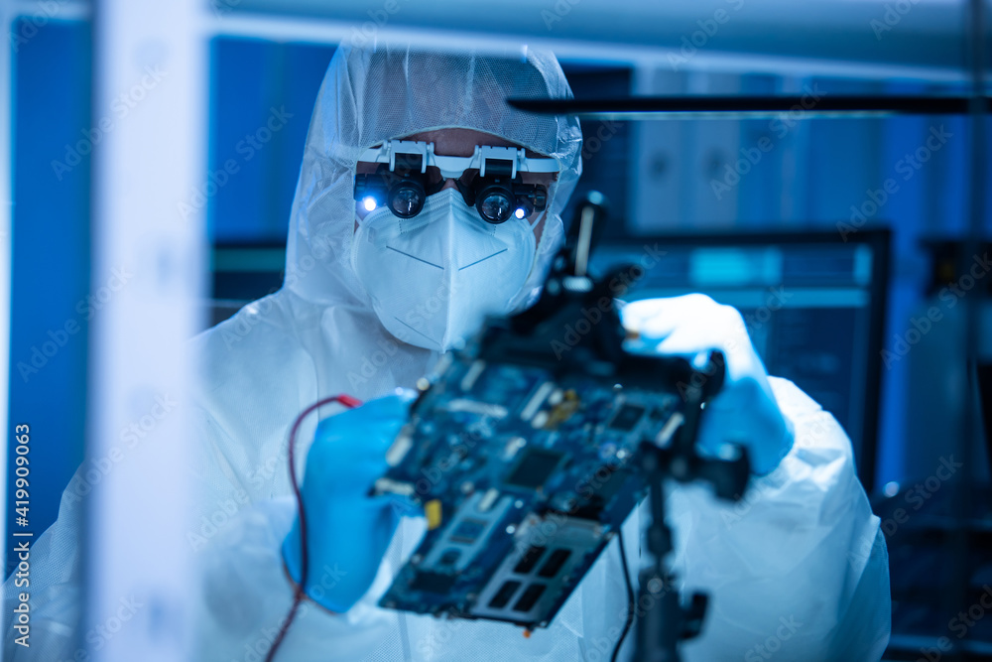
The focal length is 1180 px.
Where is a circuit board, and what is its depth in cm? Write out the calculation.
Position in the image: (517, 484)
Edges: (401, 609), (648, 359)
Span in pixels = √((648 − 401)² + (609 − 359)²) = 351 px
True span ≈ 21.9 cm
Depth = focal length × true span ÷ span in pixels = 1180 × 21.9 ÷ 351 = 73.6 cm
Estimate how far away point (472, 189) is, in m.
0.947
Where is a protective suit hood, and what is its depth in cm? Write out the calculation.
Position in the image: (406, 110)
Edges: (290, 220), (560, 68)
Span in pixels = √((560 − 290)² + (220 − 68)²) = 310 px
True span ≈ 26.1 cm
Depth = focal length × true span ÷ span in pixels = 1180 × 26.1 ÷ 310 = 99.3 cm
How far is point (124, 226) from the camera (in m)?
0.633
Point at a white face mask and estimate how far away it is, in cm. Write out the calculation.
Position in the image: (440, 268)
Edges: (357, 274), (534, 258)
Span in pixels = √((534 − 357)² + (274 − 258)²) = 178 px
True span ≈ 14.5 cm
Depth = focal length × true span ÷ span in pixels = 1180 × 14.5 ÷ 178 = 96.1 cm
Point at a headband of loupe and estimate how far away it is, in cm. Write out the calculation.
Position in the image: (480, 192)
Edges: (355, 176), (556, 172)
Span in pixels = √((556 − 355)² + (176 − 172)²) = 201 px
True span ≈ 16.0 cm
Depth = focal length × true span ÷ span in pixels = 1180 × 16.0 ÷ 201 = 93.9 cm
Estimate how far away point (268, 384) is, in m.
1.004
